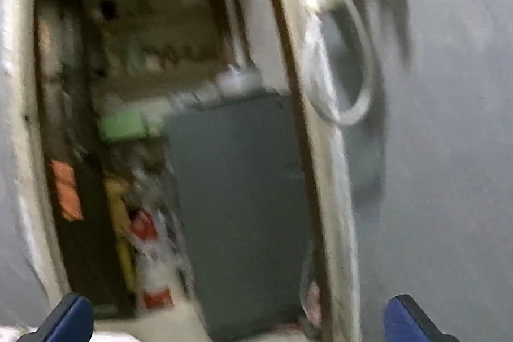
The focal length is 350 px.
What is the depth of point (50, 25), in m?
1.41
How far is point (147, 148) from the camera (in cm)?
187.6
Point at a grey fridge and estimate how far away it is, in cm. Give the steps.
Pixel: (235, 154)
Opposite edges: (225, 102), (265, 330)
Span in pixels = sqrt((265 - 225)^2 + (330 - 102)^2) = 231 px
Physical span: about 82.6 cm
Distance = focal length * physical span / span in pixels = 350 * 82.6 / 231 = 125.2 cm
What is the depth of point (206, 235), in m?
1.14
